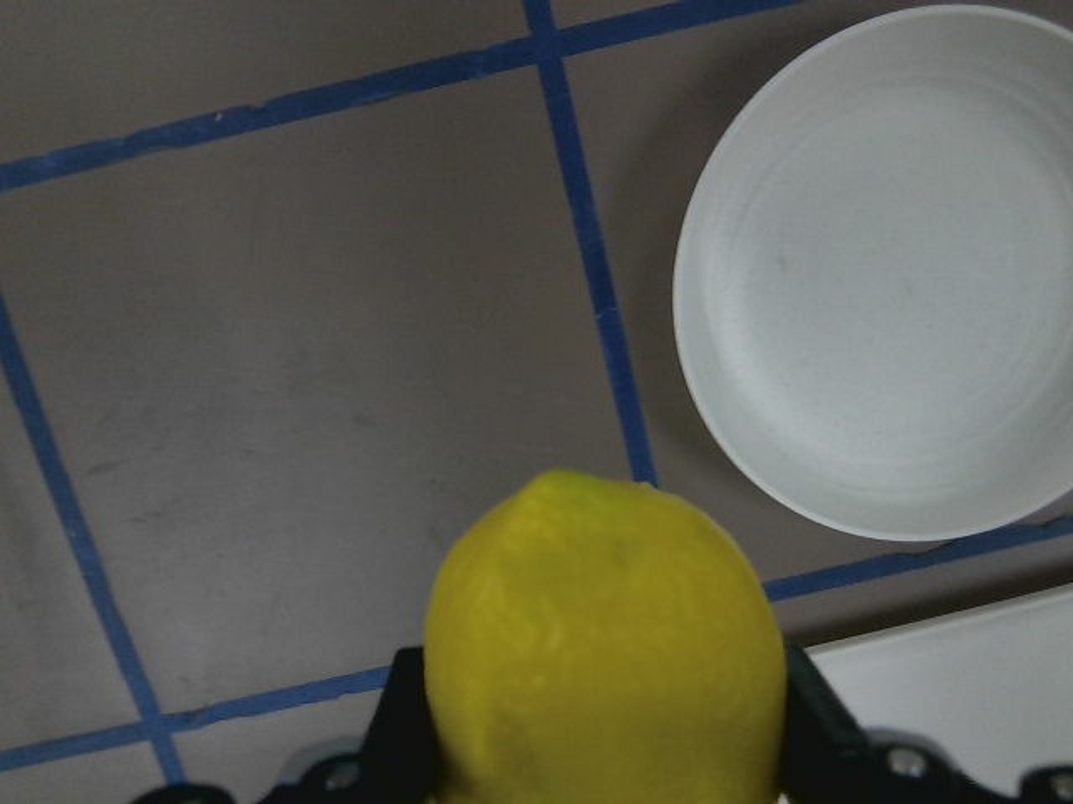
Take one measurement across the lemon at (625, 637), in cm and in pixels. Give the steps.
Physical size ≈ 6.3 cm
Edge pixels: (426, 637), (780, 637)
Apparent size = 780 - 426 = 354 px
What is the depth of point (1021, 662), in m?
0.348
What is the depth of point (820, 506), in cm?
31.0
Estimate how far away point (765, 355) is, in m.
0.315
